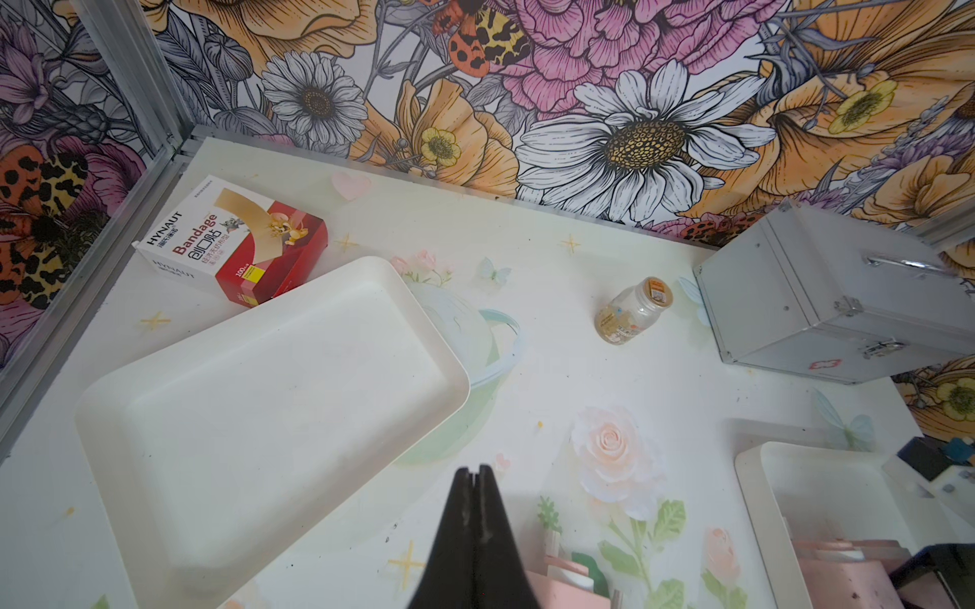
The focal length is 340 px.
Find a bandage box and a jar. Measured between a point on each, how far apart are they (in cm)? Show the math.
Bandage box: at (236, 242), depth ≈ 34.5 cm
Jar: at (632, 311), depth ≈ 41.2 cm
Offset in the image plane ≈ 43.6 cm
Depth offset = 41.2 − 34.5 = 6.7 cm
Straight-line distance = √(offset in the image plane² + depth offset²) = √(43.6² + 6.7²) = 44.1 cm
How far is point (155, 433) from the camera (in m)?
0.29
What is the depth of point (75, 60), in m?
0.35
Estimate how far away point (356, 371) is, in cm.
35.6
